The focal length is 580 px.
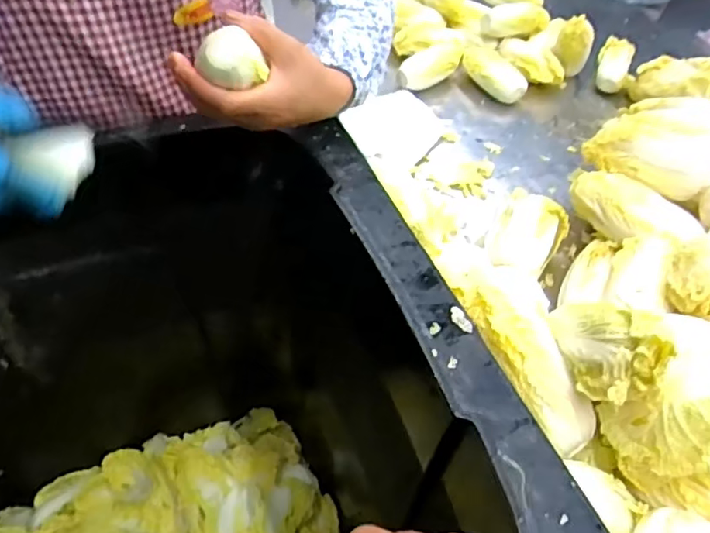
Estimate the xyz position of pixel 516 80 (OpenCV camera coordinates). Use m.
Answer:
(0.239, -0.276, 0.854)

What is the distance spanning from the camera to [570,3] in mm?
1094

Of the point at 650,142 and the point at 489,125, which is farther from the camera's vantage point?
the point at 489,125

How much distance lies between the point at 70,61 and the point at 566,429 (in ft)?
1.759

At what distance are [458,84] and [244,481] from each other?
27.44 inches

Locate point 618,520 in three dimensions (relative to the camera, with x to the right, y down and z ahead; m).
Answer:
(0.202, 0.195, 0.442)

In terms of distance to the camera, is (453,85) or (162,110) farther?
(453,85)

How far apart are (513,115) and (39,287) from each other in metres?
0.680

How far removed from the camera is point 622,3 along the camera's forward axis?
1.068 m

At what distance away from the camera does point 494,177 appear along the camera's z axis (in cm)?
77.8

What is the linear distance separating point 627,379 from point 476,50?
0.630m

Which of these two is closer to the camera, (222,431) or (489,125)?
(489,125)

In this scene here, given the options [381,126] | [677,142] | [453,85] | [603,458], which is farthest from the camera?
[453,85]

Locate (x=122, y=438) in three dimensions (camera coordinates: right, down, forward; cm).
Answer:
(-36.9, 27.2, 91.5)

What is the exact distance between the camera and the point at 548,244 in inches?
25.58

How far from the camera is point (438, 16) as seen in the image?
921 millimetres

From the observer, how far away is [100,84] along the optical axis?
0.542 m

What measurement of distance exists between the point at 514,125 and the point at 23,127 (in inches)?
26.15

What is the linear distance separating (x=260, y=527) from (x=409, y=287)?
0.490m

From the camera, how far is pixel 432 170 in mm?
784

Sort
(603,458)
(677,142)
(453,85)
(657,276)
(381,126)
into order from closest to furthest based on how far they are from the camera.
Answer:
(603,458), (657,276), (677,142), (381,126), (453,85)

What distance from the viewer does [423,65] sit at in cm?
86.6

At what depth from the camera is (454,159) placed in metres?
0.800
